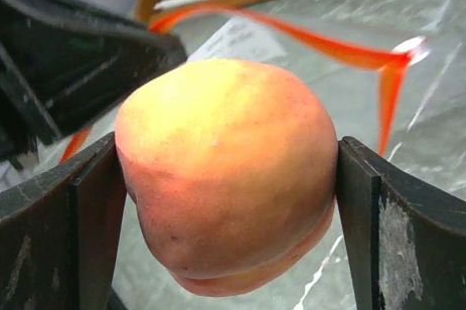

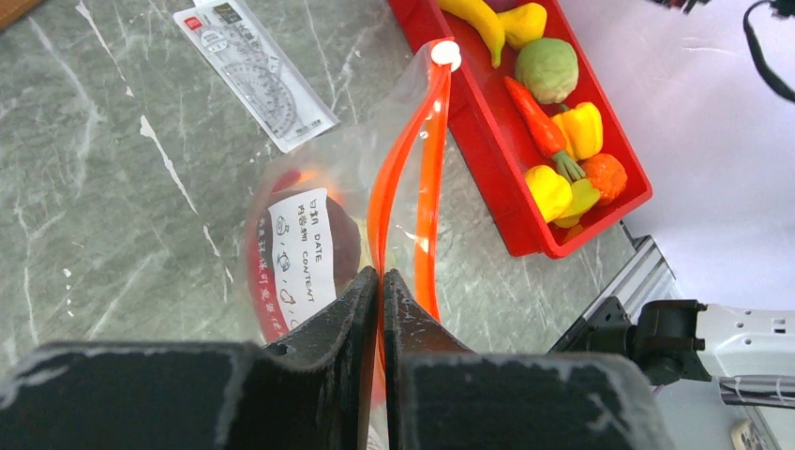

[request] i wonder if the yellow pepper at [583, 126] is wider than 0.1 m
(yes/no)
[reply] No.
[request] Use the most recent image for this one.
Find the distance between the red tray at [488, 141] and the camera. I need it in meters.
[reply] 0.482
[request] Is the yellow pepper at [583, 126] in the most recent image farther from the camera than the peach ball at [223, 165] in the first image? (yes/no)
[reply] Yes.
